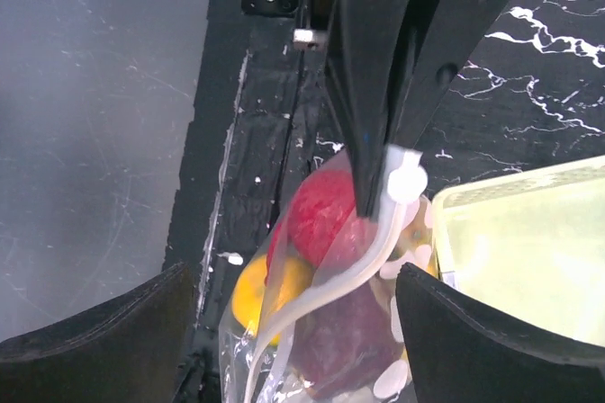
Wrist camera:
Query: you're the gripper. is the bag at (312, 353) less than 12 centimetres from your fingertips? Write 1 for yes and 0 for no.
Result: 1
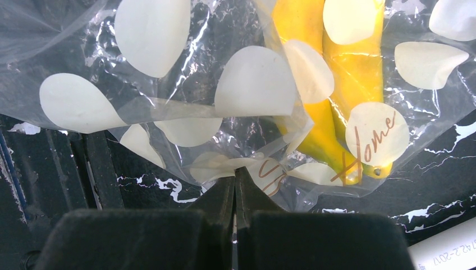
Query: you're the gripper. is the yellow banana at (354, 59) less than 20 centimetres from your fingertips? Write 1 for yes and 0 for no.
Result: 1
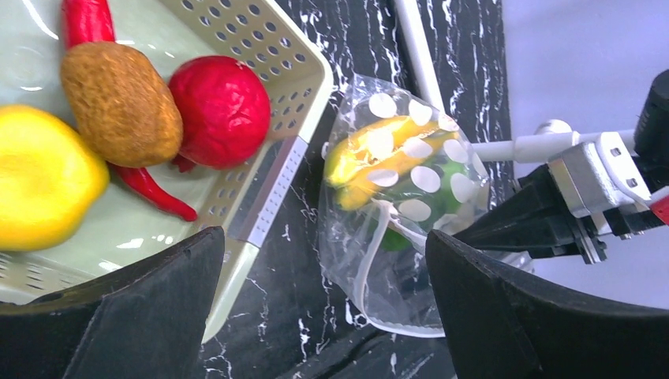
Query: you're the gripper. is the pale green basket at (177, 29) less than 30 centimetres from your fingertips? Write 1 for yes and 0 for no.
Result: 1
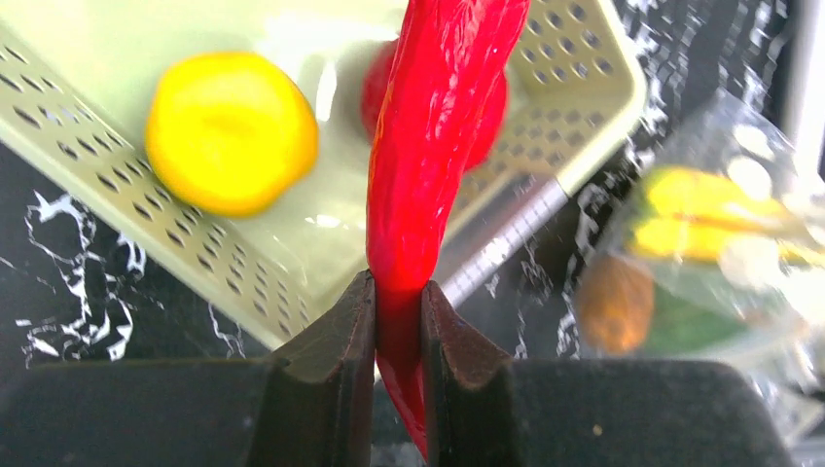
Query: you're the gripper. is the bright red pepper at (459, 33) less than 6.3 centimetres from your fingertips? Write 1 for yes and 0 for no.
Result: 0
